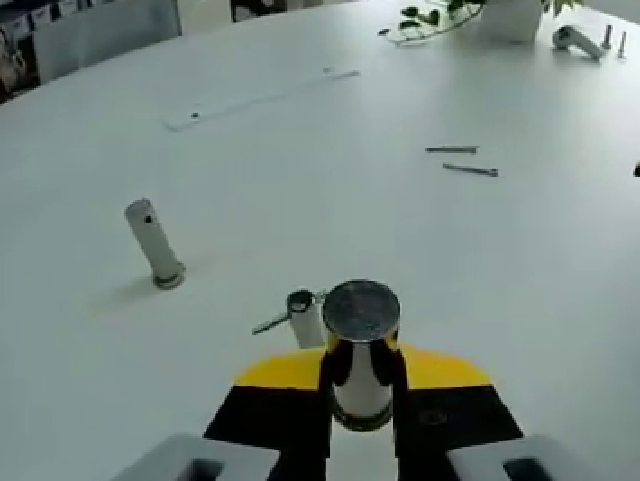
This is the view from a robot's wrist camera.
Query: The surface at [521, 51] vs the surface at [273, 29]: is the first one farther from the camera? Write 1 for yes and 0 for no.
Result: 0
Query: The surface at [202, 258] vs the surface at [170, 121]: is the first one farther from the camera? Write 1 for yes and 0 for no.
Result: 0
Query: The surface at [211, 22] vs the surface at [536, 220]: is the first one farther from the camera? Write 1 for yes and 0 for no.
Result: 1
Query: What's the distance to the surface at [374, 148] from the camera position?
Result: ~14.5 inches
